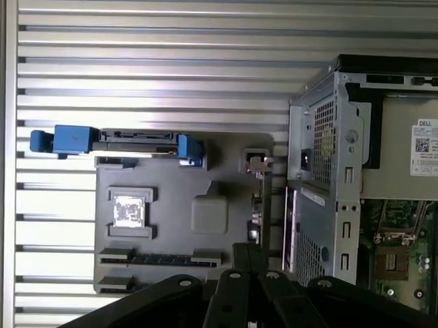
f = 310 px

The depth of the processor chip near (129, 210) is 36.3 centimeters.
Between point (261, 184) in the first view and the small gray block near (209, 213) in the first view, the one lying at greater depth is point (261, 184) in the first view.
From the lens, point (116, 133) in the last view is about 22.7 centimeters away.
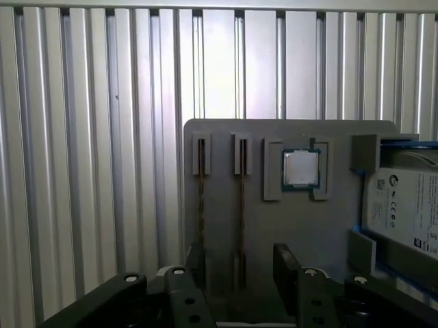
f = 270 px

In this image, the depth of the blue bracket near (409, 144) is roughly 20.4 centimeters.
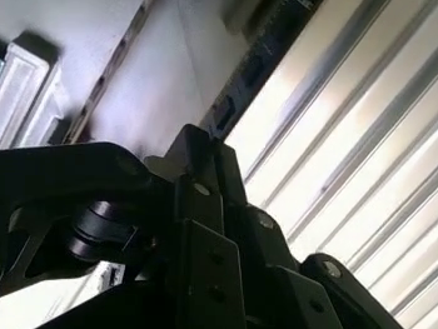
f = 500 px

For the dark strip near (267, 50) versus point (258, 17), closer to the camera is the dark strip near (267, 50).
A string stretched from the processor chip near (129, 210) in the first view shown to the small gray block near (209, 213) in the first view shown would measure 16.1 centimeters.
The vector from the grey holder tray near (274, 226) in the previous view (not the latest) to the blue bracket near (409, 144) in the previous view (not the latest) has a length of 13.1 centimeters.
